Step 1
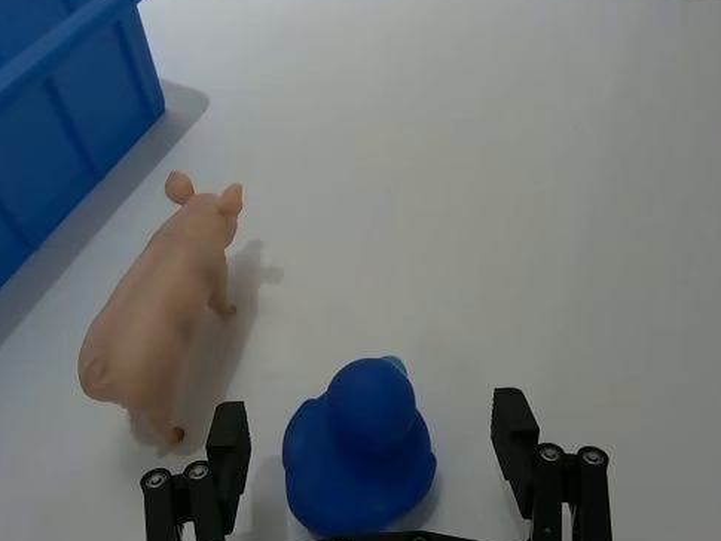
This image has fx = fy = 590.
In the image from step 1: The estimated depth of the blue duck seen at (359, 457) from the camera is 16 cm.
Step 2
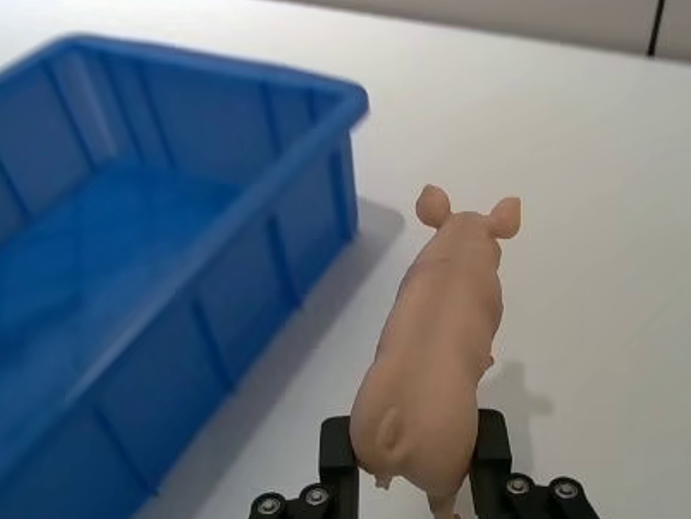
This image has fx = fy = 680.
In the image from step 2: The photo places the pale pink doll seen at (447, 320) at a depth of 16 cm.
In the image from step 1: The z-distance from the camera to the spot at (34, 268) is 24 cm.
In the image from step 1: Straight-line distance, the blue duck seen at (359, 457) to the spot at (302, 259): 11 cm.
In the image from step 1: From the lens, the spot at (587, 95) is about 31 cm away.
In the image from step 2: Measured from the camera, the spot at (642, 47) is 43 cm away.
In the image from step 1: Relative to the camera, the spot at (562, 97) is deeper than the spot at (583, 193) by 4 cm.
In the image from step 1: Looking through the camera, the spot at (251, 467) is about 19 cm away.
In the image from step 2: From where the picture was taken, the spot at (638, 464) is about 22 cm away.
